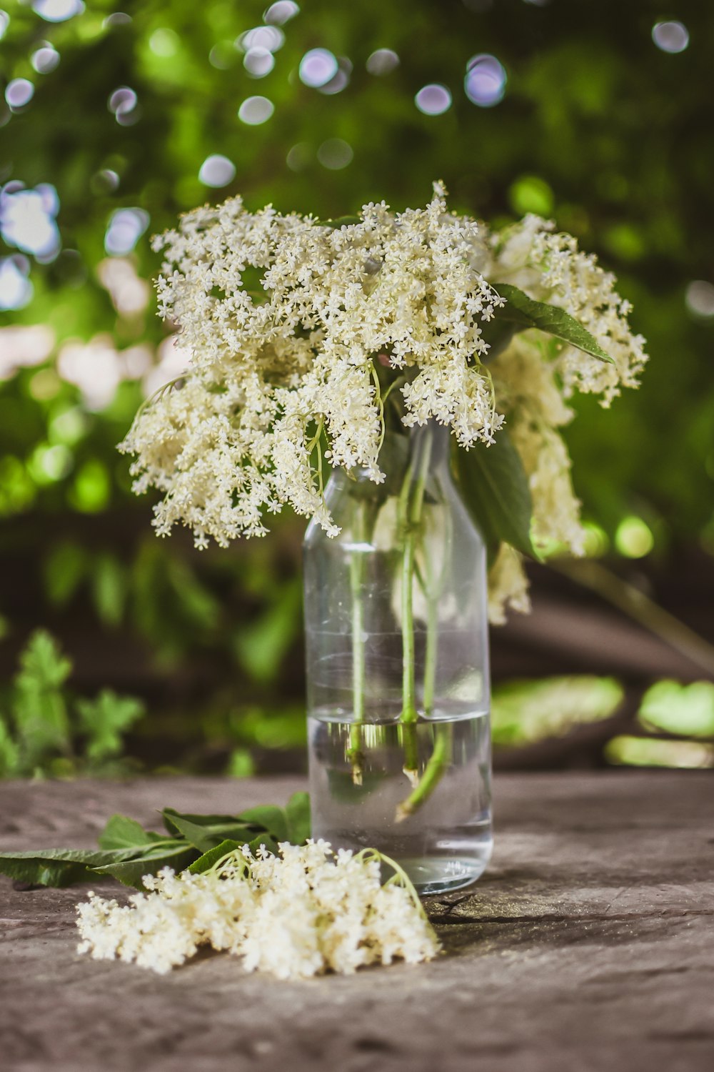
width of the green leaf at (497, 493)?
Approximately 2.8 cm
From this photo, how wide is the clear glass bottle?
Approximately 7.5 cm
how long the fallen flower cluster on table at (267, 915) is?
Approximately 12.3 cm
